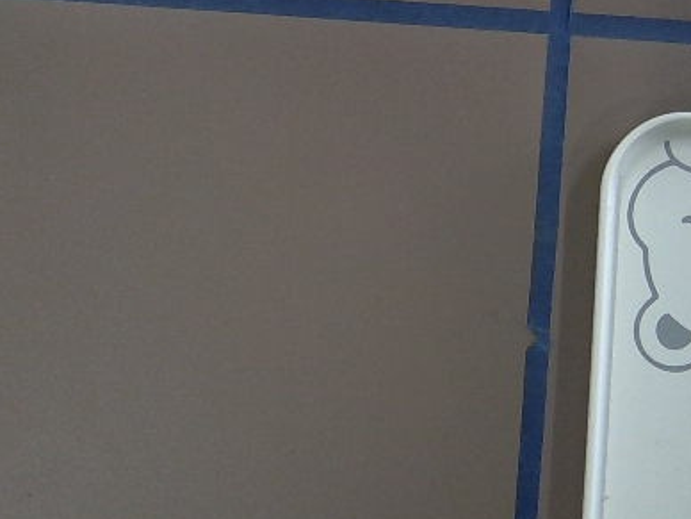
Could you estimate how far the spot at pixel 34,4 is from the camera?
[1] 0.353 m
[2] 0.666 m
[1]
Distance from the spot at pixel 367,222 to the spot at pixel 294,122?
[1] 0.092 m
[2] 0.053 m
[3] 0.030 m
[2]
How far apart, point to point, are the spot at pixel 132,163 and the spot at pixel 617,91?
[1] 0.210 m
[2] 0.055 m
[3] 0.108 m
[1]
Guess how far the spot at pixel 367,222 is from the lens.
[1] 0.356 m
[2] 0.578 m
[1]
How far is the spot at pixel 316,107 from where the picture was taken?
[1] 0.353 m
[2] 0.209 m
[1]
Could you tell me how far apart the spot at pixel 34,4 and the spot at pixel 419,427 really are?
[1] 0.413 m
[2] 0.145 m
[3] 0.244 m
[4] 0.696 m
[3]
